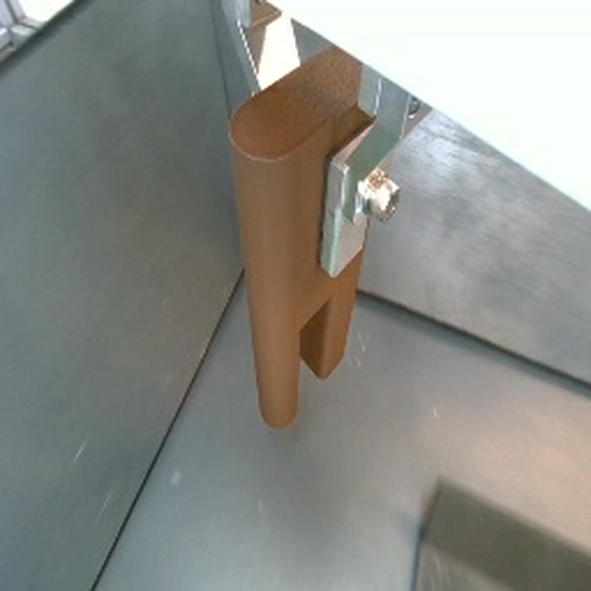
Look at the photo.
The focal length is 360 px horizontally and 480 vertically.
Query: In terms of distance to the camera, which is greater: the point at column 294, row 125 or the point at column 292, row 310?
Result: the point at column 292, row 310
Query: Does the point at column 158, row 529 appear closer to the camera than the point at column 148, row 63 in this picture?
Result: yes
Query: Which of the point at column 135, row 437 and the point at column 199, row 317 is at the front, depth-wise?
Result: the point at column 135, row 437
Query: Depth estimate for the point at column 395, row 178, please. Report lengths in m.
Result: 0.337 metres
Query: Please compute the straight-line distance between the point at column 135, row 437 and the point at column 158, row 529. Report lengths in m.
Result: 0.055 metres
Query: If you stretched a string from the point at column 395, row 178 straight to the point at column 292, row 310, how long would it be? Report lengths in m.
Result: 0.222 metres
Query: How much distance lies between the point at column 199, row 317 and the point at column 148, row 63, point to point? Report lengths in m.
Result: 0.175 metres
